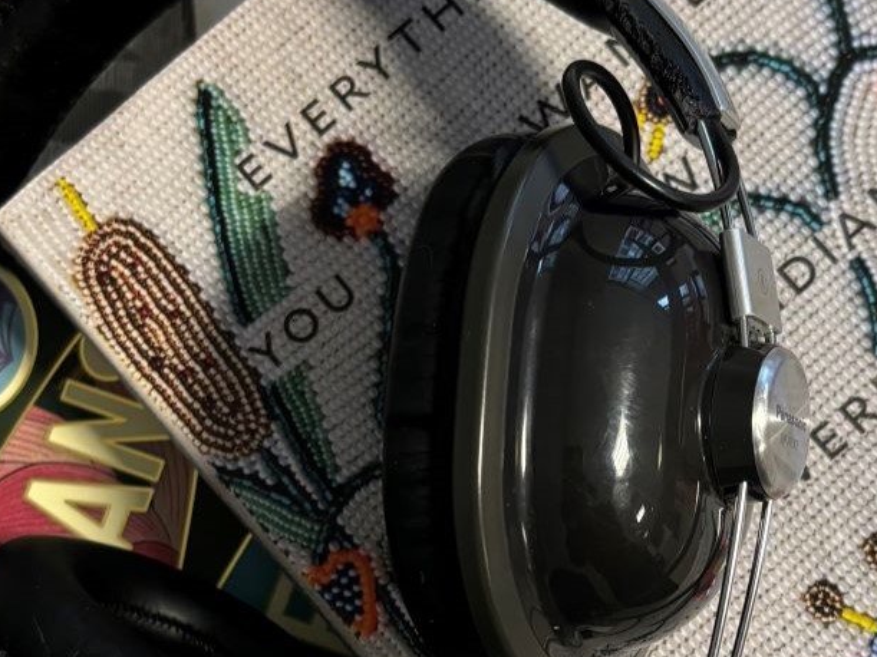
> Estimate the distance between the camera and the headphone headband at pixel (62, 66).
approximately 38.6 cm
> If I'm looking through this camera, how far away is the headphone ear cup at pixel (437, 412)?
approximately 34.3 cm
